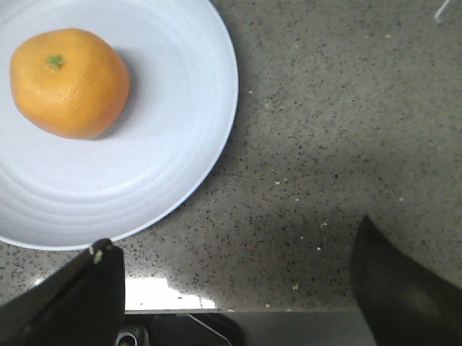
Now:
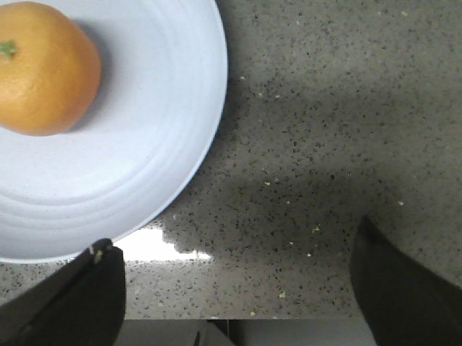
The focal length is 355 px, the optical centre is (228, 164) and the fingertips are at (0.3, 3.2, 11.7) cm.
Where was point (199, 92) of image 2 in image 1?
[214, 102]
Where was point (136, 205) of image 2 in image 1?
[158, 201]
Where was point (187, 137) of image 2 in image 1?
[204, 140]
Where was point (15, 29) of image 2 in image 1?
[62, 46]
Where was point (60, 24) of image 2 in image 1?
[99, 43]
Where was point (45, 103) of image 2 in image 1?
[84, 105]
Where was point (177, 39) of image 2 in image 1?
[194, 61]
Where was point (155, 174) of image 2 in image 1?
[175, 174]
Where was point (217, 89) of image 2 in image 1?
[229, 98]
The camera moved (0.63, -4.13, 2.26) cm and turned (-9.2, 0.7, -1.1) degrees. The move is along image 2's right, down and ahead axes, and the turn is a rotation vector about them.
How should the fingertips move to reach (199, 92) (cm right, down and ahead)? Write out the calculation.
In image 1: (214, 102)
Lens distortion: small
Corrected for the turn = (214, 102) rotated by (9.2, -0.7, 1.1) degrees = (211, 41)
Shift in y = 41 - 92 = -51 px
Pixels from centre = 41 - 164 = -123 px
Depth = (focal length * move down - pixels from centre * move ahead) / shift = (355 * (-4.13) - (-123) * 2.26) / (-51) = (-1466.15 - (-277.98)) / (-51) = -1188.17 / (-51) = 23.3 cm
Right of the camera = (x - centre x) * depth / focal length = (199 - 228) * 23.3 / 355 = -1.9 cm
Down from the camera = (y - centre y) * depth / focal length = (92 - 164) * 23.3 / 355 = -4.7 cm
From the fingertips = (right, down, depth) - fingertips = (-1.9, -4.7, 23.3) - (0.3, 3.2, 11.7) = (-2.2, -7.9, 11.6) cm
Between the fingers? no
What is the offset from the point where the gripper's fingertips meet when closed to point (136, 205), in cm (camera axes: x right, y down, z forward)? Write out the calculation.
In image 1: (158, 201)
Lens distortion: small
Corrected for the turn = (158, 201) rotated by (9.2, -0.7, 1.1) degrees = (154, 142)
Shift in y = 142 - 205 = -63 px
Pixels from centre = 142 - 164 = -22 px
Depth = (focal length * move down - pixels from centre * move ahead) / shift = (355 * (-4.13) - (-22) * 2.26) / (-63) = (-1466.15 - (-49.72)) / (-63) = -1416.43 / (-63) = 22.5 cm
Right of the camera = (x - centre x) * depth / focal length = (136 - 228) * 22.5 / 355 = -5.8 cm
Down from the camera = (y - centre y) * depth / focal length = (205 - 164) * 22.5 / 355 = 2.6 cm
From the fingertips = (right, down, depth) - fingertips = (-5.8, 2.6, 22.5) - (0.3, 3.2, 11.7) = (-6.1, -0.6, 10.8) cm
Between the fingers? no
